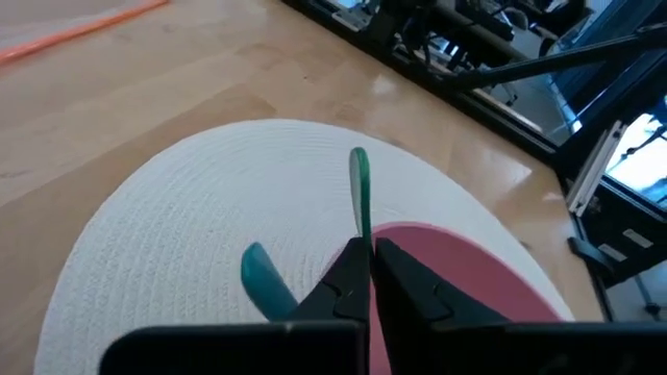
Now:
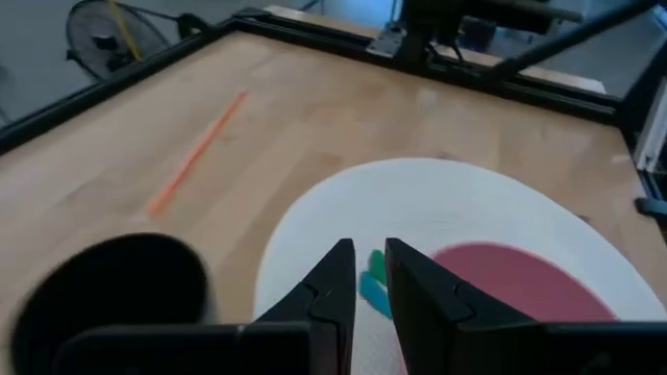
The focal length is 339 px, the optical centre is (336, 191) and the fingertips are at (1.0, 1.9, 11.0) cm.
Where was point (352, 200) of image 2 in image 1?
[279, 154]
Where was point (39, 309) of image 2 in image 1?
out of view
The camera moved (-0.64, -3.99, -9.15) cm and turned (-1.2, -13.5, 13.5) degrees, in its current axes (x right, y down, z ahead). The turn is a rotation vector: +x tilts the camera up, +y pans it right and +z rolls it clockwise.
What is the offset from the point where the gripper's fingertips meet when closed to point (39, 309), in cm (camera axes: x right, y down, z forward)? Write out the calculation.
Match in image 1: out of view, so can't triangulate
Depth ≈ 14.9 cm
Right of the camera ≈ -13.2 cm
Down from the camera ≈ 5.3 cm
Offset = (right, down, depth) - fingertips = (-13.2, 5.3, 14.9) - (1.0, 1.9, 11.0) = (-14.2, 3.4, 3.9) cm
Would closing now pinch that exact spot? no
